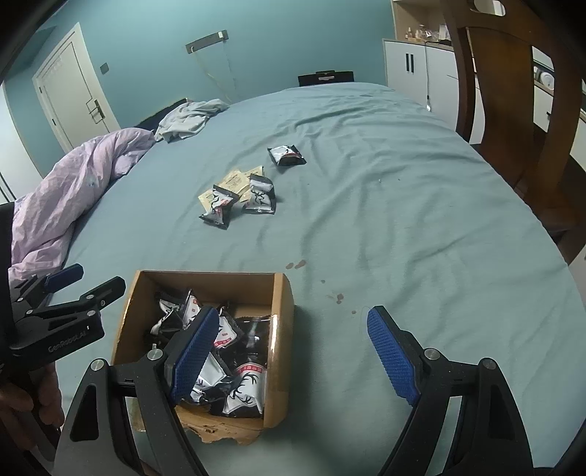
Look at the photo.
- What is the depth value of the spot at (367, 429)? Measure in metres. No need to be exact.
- Approximately 0.15 metres.
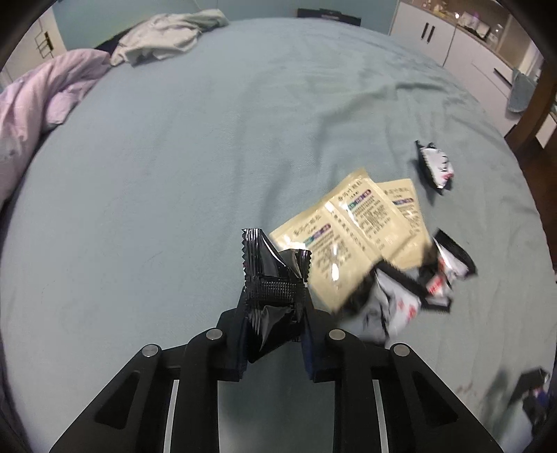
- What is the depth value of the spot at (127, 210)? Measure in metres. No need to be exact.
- Approximately 0.16 metres.
